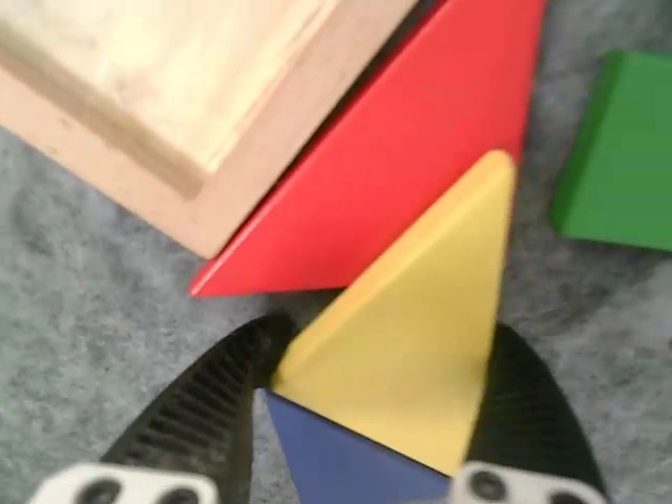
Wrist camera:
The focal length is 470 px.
The estimated depth of the surface at column 30, row 232 from the camera is 4.2 in.
Relative to the camera, the yellow triangle at column 420, row 336 sits at a depth of 4.1 in.
The distance between the lens and the red triangle at column 420, row 158 is 3.5 in.
Comparing the surface at column 93, row 435 and the surface at column 40, row 117, the more distant object is the surface at column 93, row 435.
The depth at the surface at column 60, row 334 is 4.7 in.
